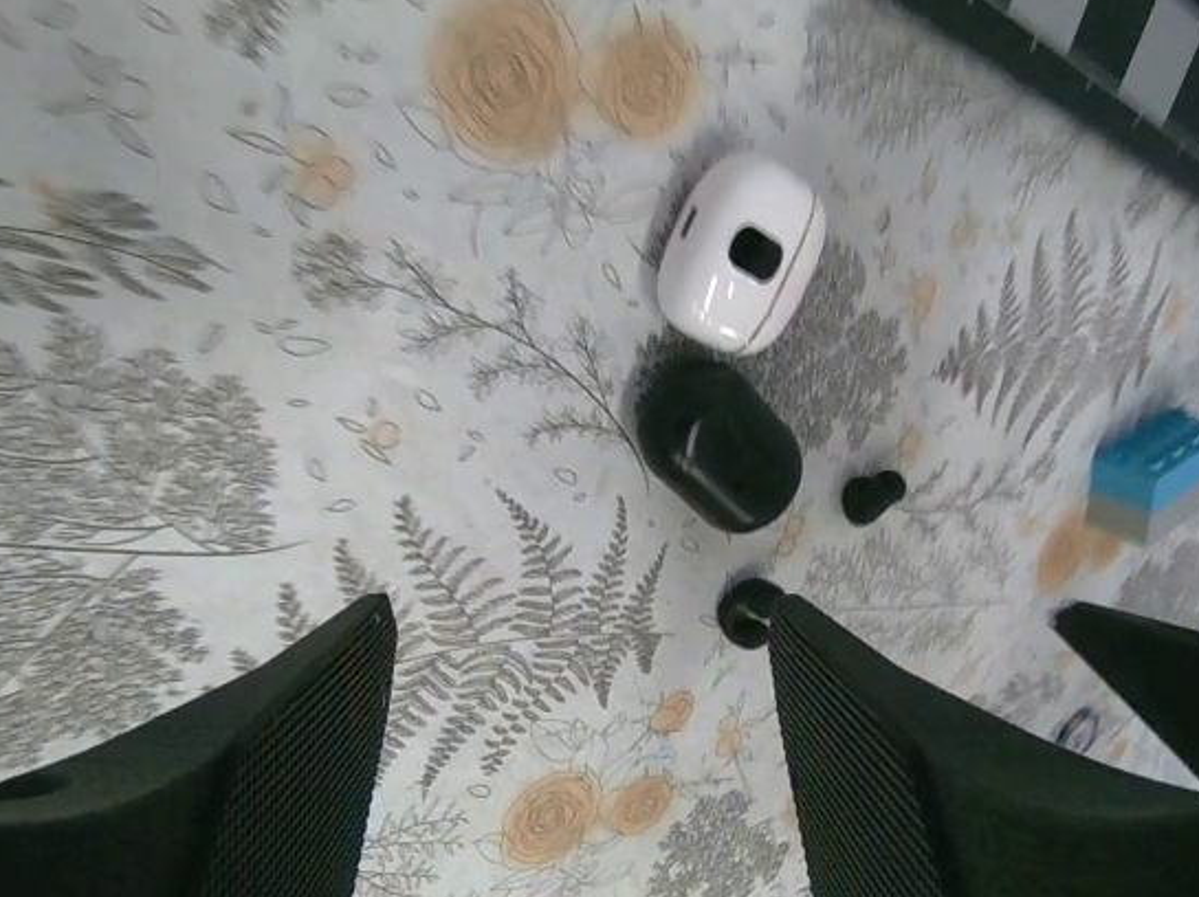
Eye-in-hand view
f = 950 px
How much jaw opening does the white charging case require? 0.043 m
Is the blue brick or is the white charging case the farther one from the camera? the blue brick
